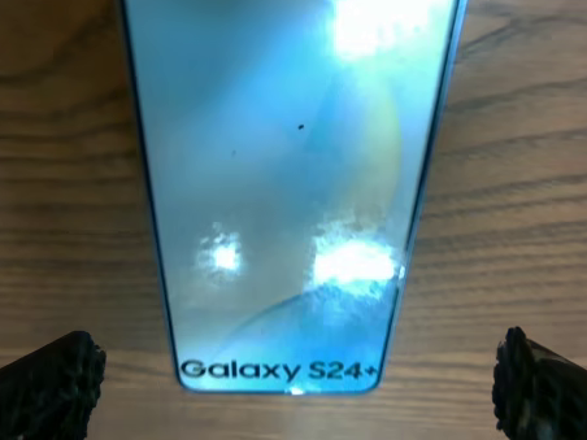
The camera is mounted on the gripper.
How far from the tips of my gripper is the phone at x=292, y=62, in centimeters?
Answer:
6.6cm.
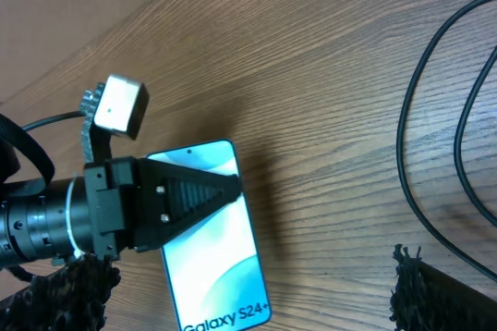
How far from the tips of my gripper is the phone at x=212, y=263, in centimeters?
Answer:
16.0cm.
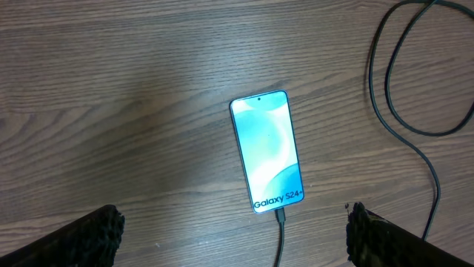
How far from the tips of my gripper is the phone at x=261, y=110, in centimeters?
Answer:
22.2cm.
